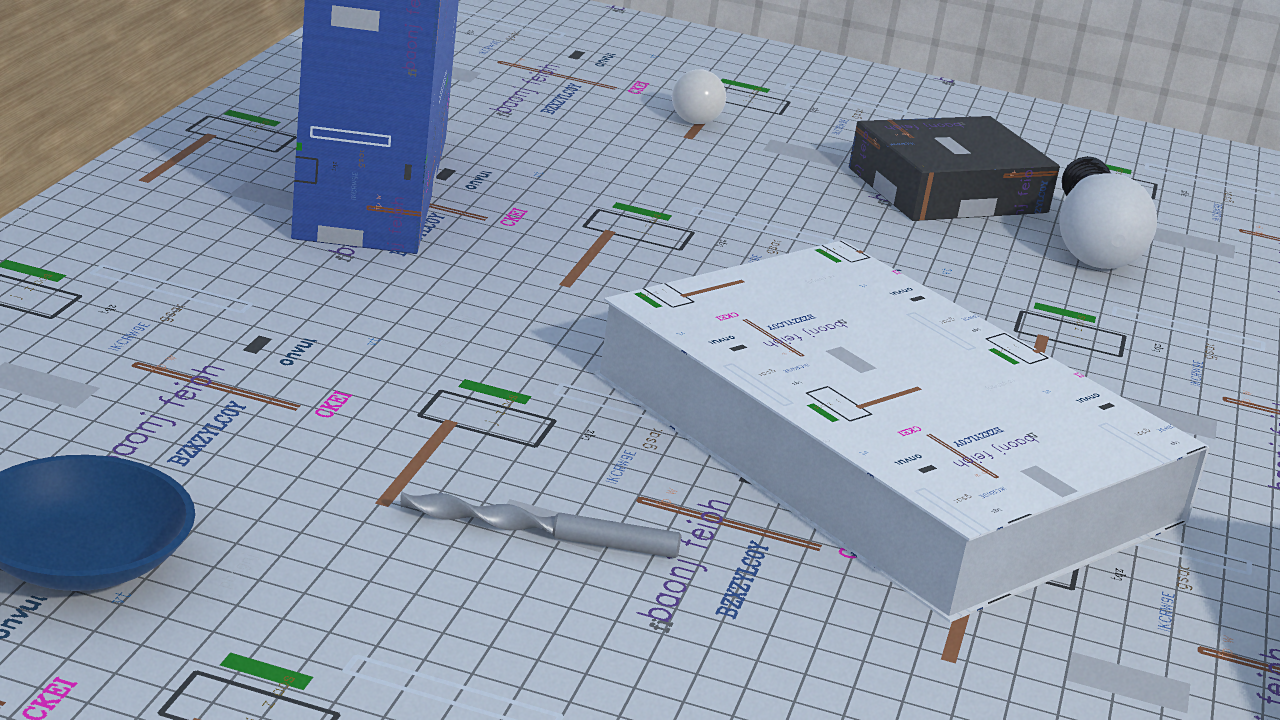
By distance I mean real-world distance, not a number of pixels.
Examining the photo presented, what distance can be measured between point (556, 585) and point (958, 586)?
143 millimetres

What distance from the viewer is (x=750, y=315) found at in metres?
0.86

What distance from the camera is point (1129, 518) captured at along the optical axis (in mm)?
801

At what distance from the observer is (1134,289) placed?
1028mm

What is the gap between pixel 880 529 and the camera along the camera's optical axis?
763 millimetres

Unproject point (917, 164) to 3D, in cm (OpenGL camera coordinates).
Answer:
(14.2, 10.0, -106.3)

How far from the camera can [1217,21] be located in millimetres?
1379

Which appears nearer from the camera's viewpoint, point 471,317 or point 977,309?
point 471,317

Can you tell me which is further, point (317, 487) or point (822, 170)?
point (822, 170)

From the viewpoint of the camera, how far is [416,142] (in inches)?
36.67

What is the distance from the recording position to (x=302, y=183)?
941 millimetres

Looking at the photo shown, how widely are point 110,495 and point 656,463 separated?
21.1cm

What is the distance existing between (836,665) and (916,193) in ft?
1.33

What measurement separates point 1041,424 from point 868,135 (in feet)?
1.07

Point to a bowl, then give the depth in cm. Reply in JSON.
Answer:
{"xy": [89, 521], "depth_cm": 72.3}

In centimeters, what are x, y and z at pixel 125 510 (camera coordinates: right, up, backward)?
(-18.0, -5.3, -72.8)

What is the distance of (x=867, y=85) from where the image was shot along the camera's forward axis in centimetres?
124.7

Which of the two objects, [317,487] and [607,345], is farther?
[607,345]
